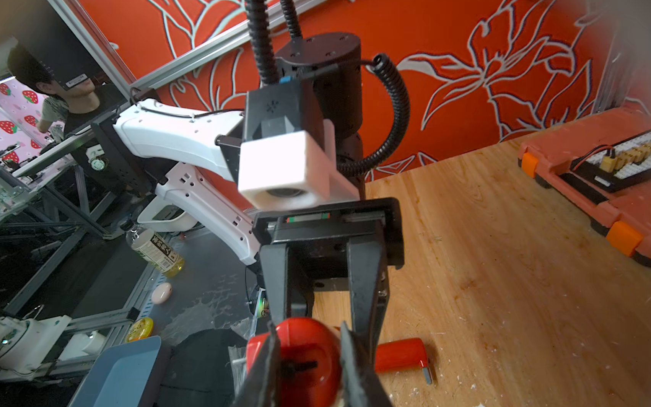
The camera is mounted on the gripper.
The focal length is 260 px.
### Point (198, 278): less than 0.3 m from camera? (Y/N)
N

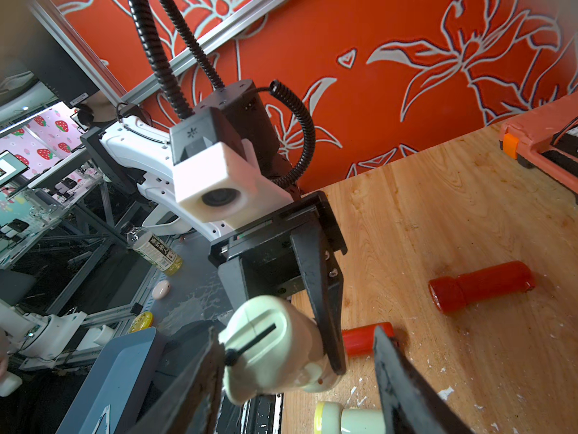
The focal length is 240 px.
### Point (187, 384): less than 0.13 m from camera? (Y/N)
Y

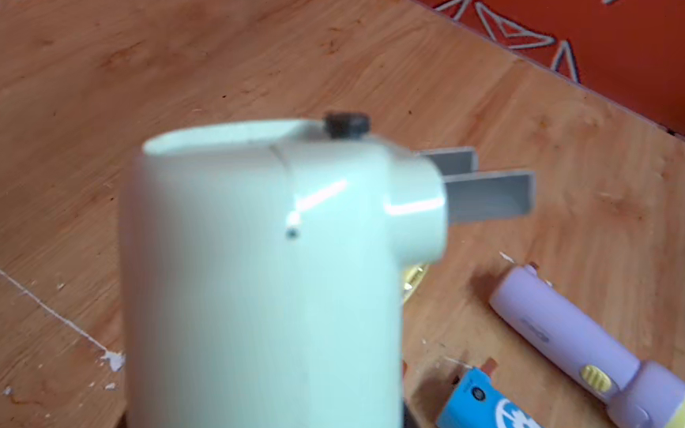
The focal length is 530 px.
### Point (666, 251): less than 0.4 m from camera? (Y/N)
N

